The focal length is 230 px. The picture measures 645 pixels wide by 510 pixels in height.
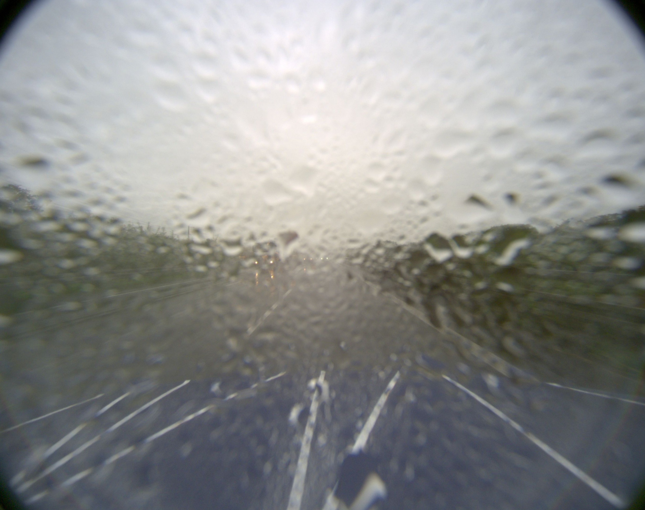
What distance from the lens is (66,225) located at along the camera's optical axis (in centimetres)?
1925

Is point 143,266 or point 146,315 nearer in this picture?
point 146,315

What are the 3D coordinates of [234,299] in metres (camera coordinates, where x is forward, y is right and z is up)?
(8.51, -3.34, -1.59)

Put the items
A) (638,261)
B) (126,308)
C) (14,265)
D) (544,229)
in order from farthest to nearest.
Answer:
(544,229)
(638,261)
(14,265)
(126,308)

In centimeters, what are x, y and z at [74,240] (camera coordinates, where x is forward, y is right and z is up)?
(1683, -1851, 124)

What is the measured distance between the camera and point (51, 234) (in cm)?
1556

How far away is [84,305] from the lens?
27.8 ft

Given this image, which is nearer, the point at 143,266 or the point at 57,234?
the point at 57,234

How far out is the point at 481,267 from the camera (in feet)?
21.4

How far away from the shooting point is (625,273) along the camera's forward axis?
5.65 metres

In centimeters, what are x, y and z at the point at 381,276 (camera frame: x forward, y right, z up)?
(1575, 402, -134)

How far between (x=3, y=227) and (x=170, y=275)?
9.01 meters

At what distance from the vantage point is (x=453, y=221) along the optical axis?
6.94 meters

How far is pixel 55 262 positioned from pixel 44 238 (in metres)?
1.64

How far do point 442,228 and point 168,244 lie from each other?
1253 inches

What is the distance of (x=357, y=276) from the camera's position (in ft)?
55.0

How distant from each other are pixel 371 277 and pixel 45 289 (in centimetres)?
1655

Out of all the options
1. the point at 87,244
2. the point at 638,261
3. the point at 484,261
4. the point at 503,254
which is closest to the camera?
the point at 503,254

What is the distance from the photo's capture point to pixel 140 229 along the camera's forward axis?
26.2 m

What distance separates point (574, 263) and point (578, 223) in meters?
31.6

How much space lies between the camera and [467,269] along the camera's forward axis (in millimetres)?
7080

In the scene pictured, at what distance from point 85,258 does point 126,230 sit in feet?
37.2

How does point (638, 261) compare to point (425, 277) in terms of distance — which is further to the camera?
point (638, 261)
